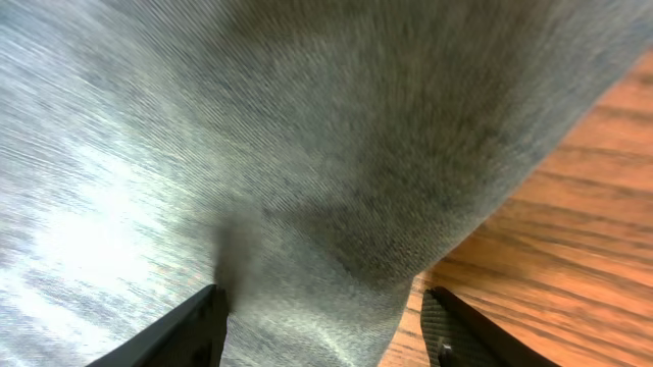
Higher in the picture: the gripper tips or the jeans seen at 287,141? the jeans seen at 287,141
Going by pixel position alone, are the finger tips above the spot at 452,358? yes
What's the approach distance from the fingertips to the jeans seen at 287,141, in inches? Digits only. 0.5
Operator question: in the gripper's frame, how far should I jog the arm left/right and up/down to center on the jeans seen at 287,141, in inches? left 0.4, up 1.8
